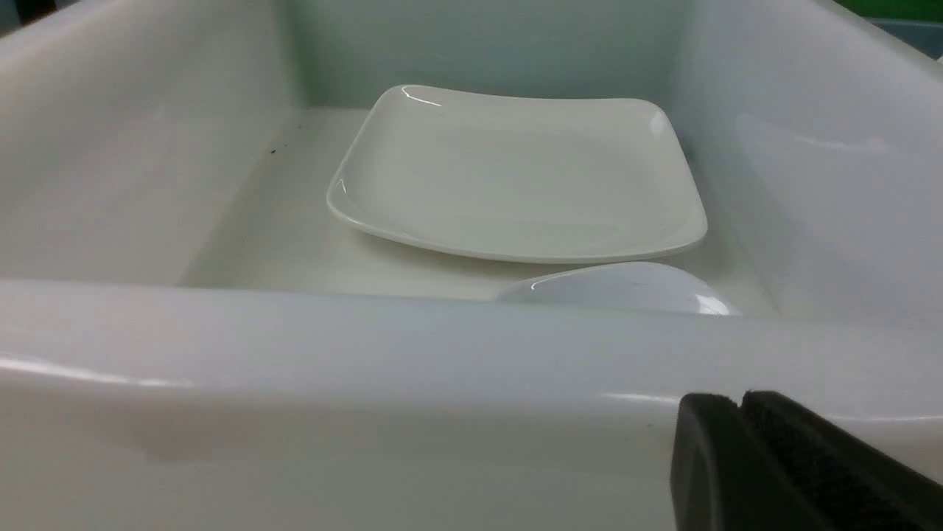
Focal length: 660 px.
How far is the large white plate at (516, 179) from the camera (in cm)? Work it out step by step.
Physical size ≈ 23.7 cm
Edges: (340, 165), (695, 188)
Size in pixels = √((695 − 340)² + (188 − 165)²) = 356 px
Distance = focal length × physical size ÷ size in pixels = 660 × 23.7 ÷ 356 = 43.9 cm
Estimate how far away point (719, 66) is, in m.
0.478
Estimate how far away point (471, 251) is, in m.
0.380
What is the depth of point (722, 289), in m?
0.383
